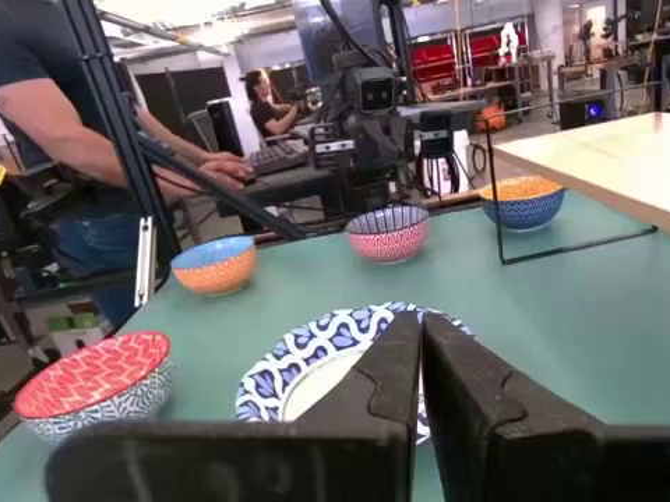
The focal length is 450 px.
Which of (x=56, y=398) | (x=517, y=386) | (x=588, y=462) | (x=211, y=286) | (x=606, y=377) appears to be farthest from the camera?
(x=211, y=286)

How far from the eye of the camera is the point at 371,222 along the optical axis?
2.293ft

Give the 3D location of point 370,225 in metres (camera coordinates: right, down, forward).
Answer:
(0.056, -0.040, 0.699)

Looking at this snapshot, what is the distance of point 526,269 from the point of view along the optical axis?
51.7 centimetres

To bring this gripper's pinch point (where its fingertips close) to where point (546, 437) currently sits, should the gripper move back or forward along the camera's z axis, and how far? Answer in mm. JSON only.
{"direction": "back", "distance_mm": 66}

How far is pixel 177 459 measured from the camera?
1.42 inches

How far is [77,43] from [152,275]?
35.3 cm

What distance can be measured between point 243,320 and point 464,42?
3620mm

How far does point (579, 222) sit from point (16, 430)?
698mm

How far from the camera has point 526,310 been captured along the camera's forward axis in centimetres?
43.2

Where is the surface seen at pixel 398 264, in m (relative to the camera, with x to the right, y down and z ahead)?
(0.089, 0.018, 0.620)

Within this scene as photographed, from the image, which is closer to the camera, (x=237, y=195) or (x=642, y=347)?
(x=642, y=347)

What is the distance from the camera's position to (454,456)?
0.242ft

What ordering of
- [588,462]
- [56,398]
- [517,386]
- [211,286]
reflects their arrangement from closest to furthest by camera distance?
[588,462] → [517,386] → [56,398] → [211,286]

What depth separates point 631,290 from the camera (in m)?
0.418

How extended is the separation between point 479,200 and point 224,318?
481 millimetres

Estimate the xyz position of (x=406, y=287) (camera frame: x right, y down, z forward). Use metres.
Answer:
(0.088, 0.045, 0.543)

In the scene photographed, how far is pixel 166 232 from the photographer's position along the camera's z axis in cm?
79.9

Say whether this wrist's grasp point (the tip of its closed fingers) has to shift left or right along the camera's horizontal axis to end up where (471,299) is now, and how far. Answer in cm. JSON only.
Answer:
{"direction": "right", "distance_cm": 12.8}

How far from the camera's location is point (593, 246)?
530mm

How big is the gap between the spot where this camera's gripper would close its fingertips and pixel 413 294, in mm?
424

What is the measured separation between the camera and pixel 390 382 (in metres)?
0.069

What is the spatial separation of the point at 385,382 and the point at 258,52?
357.6 centimetres

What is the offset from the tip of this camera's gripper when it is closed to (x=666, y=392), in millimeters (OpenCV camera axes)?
(209, 79, 184)

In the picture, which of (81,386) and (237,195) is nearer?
(81,386)

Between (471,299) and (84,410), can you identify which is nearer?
(84,410)

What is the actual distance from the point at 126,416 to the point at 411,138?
1.446 feet
